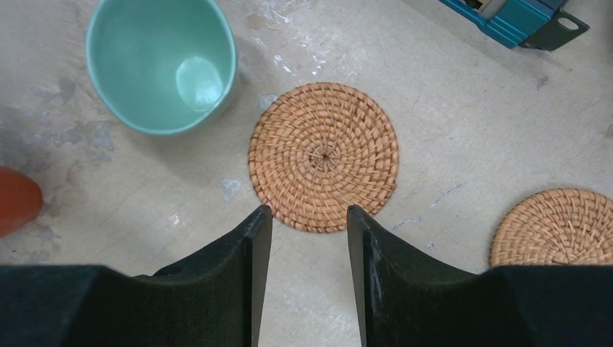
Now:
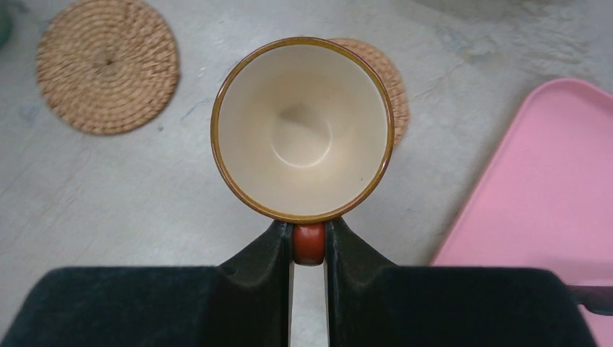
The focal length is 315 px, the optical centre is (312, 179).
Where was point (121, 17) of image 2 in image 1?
[348, 113]
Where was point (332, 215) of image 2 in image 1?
moved
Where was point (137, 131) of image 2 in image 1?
[338, 234]
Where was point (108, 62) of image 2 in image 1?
[325, 157]
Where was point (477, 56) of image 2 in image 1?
out of view
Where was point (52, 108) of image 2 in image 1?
[257, 192]
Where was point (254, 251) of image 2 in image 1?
on the gripper
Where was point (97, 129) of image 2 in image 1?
[298, 224]
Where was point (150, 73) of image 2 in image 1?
[367, 180]
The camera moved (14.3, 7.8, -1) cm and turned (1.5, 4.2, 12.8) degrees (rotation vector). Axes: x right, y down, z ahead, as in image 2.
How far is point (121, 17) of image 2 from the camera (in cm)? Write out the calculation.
Match in image 1: (348, 113)
Lens distortion: small
With the camera's turn undone = (348, 113) rotated by (-1.5, -4.2, -12.8) degrees = (310, 118)
Disparity in x = 310 - 121 = 189 px
Pixels from centre = 310 - 312 = -2 px
Depth = (focal length × move right - pixels from centre × move ahead) / disparity = (315 × 14.3 - (-2) × (-1)) / 189 = (4504.5 - 2) / 189 = 4502.5 / 189 = 23.8 cm
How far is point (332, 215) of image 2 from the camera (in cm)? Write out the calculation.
Match in image 1: it moved, so can't triangulate
Depth ≈ 11.1 cm
